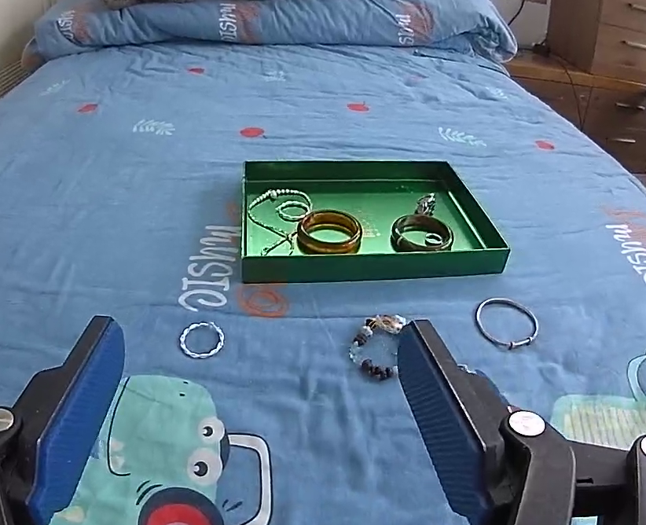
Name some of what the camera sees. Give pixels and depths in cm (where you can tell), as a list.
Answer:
- plain silver bangle (508, 323)
- beaded bracelet (374, 346)
- blue bedspread (93, 211): 58.5 cm
- small dark ornament (425, 201): 62.1 cm
- green tray (376, 264): 50.5 cm
- twisted silver ring-shaped bracelet (201, 339)

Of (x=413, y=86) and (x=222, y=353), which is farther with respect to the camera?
(x=413, y=86)

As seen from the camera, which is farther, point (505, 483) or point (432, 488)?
point (432, 488)

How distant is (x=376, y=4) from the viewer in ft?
4.359

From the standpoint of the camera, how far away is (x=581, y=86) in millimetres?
1626

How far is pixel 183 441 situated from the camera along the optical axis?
1.171 feet

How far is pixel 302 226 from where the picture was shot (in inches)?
22.12

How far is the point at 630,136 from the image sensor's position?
1.772 metres

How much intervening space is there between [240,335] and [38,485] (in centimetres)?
38.3

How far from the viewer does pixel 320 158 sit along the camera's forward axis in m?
0.748

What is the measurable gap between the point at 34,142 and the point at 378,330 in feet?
2.328

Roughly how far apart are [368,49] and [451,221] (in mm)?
927

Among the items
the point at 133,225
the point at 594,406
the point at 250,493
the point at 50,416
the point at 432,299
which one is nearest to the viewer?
the point at 50,416

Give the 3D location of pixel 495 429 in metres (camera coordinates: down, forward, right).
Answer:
(0.032, 0.084, 0.033)

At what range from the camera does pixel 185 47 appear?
4.190ft

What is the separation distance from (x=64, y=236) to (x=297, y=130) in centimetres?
44.9

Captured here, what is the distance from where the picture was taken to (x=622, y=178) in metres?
0.783

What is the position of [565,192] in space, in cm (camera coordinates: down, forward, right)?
(-9.9, 71.1, 39.6)
